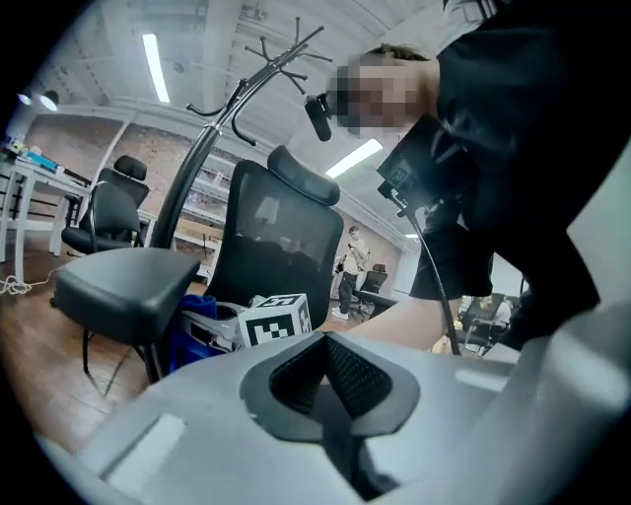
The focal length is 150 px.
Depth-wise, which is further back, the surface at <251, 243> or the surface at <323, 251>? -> the surface at <323, 251>
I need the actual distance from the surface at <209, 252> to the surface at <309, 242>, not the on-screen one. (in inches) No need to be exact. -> 95 inches
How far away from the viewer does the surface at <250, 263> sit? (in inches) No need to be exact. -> 17 inches
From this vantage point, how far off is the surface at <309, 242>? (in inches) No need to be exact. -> 23 inches
